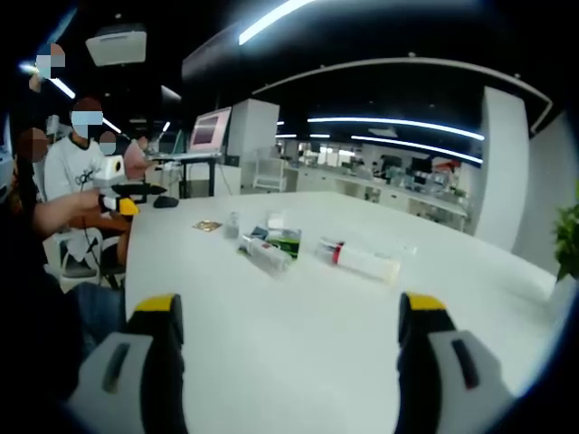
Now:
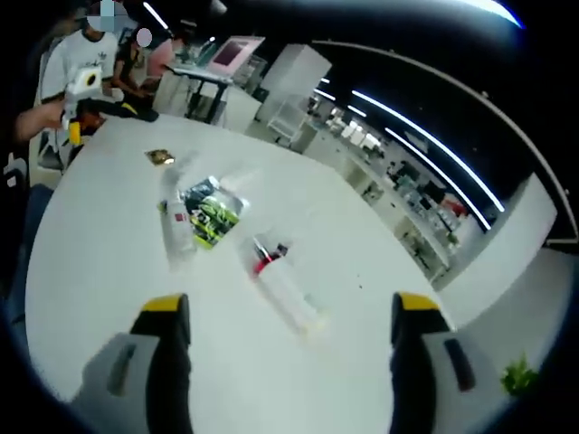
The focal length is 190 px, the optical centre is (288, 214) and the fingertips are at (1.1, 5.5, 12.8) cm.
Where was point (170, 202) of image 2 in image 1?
[250, 242]
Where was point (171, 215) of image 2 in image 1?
[258, 248]
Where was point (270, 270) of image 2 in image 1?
[345, 253]
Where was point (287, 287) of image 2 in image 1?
[361, 257]
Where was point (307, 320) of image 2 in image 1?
[386, 269]
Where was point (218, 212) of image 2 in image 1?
[283, 240]
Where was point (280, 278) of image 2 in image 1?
[353, 254]
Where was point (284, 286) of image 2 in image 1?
[358, 257]
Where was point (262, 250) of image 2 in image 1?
[331, 245]
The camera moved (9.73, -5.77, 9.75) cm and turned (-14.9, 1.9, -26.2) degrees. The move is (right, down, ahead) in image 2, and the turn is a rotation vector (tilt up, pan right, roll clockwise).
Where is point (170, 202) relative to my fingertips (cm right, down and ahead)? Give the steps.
Same point in image 1: (250, 242)
Lens distortion: too large to triangulate
Estimated depth ≈ 24.5 cm
Right of the camera ≈ -17.6 cm
Down from the camera ≈ -1.8 cm
Offset = (right, down, depth) − fingertips = (-17.6, -1.8, 24.5) − (1.1, 5.5, 12.8) = (-18.7, -7.3, 11.7) cm
Between the fingers? no
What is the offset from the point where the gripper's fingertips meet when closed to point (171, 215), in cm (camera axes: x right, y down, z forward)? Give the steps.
Same point in image 1: (258, 248)
Lens distortion: too large to triangulate
Estimated depth ≈ 22.9 cm
Right of the camera ≈ -16.3 cm
Down from the camera ≈ 0.2 cm
Offset = (right, down, depth) − fingertips = (-16.3, 0.2, 22.9) − (1.1, 5.5, 12.8) = (-17.4, -5.3, 10.1) cm
Between the fingers? no
